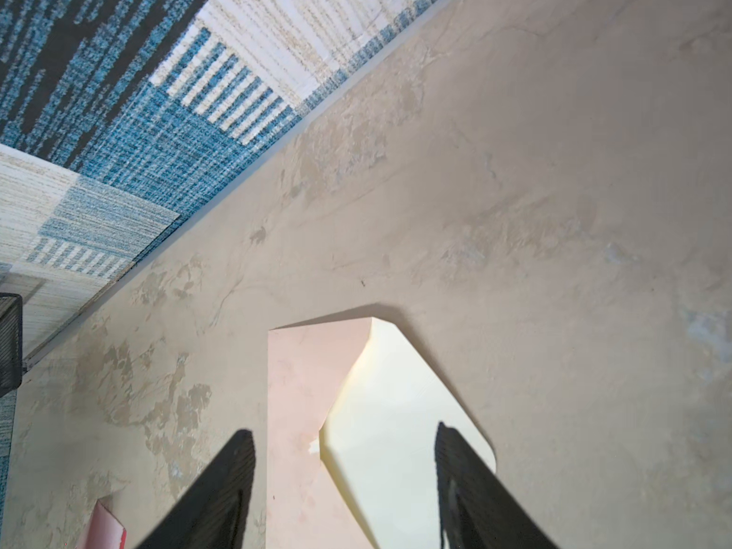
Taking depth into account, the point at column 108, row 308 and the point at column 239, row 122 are 349 millimeters apart.
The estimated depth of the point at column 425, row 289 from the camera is 217 millimeters.
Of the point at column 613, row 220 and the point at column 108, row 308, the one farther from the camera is the point at column 108, row 308.
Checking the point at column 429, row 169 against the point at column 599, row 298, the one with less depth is the point at column 599, row 298.
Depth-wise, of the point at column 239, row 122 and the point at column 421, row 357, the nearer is the point at column 421, row 357.
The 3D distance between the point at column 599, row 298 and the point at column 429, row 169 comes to 125 millimeters.
